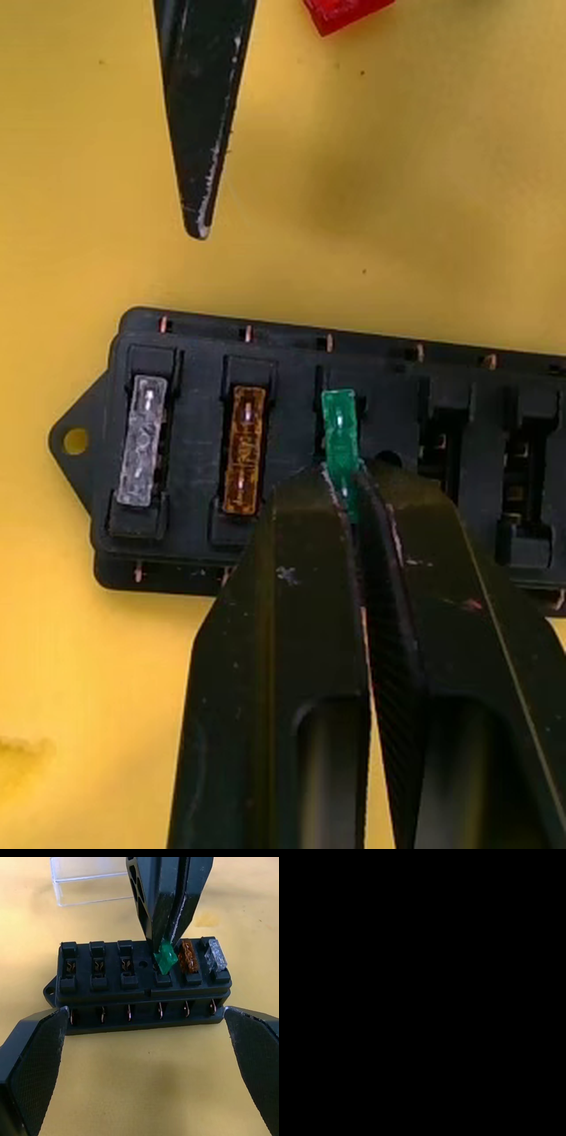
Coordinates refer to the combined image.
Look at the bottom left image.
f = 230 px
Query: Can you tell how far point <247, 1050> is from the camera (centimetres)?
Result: Depth: 8.7 cm.
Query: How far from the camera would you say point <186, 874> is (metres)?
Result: About 0.094 m from the camera.
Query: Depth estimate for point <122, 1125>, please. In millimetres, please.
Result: Its depth is about 115 mm.
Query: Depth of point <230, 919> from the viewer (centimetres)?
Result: The depth is 20.3 cm.
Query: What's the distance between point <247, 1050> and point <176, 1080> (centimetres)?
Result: That's roughly 5.4 cm.
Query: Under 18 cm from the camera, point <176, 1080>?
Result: yep
